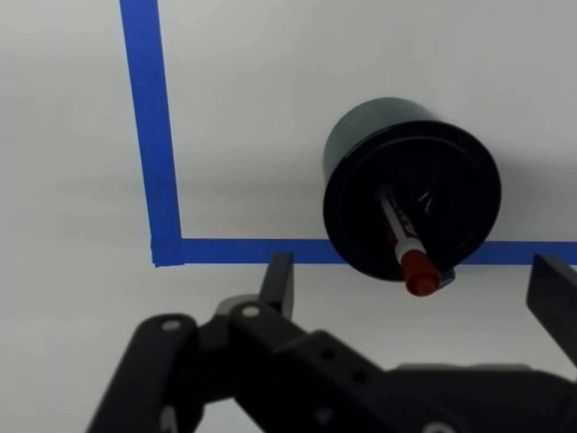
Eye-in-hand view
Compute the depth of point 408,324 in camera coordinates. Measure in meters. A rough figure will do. 0.41
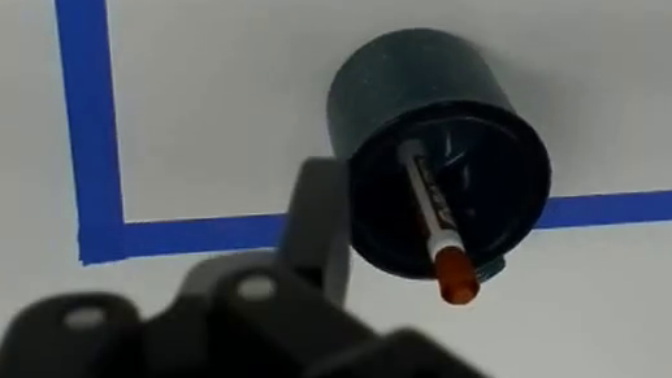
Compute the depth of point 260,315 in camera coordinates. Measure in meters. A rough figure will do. 0.11
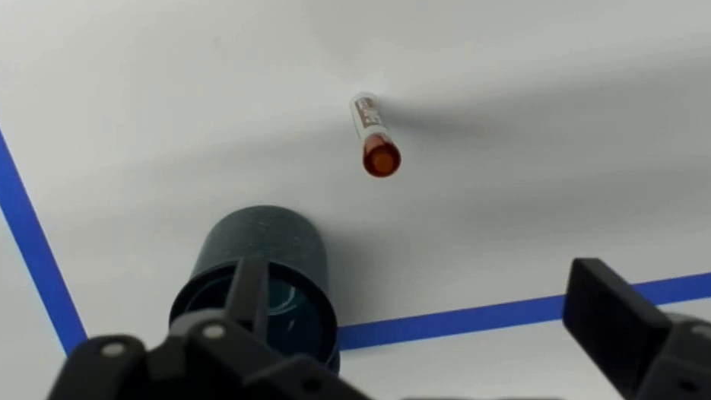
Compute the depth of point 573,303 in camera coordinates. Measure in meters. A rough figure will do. 0.16
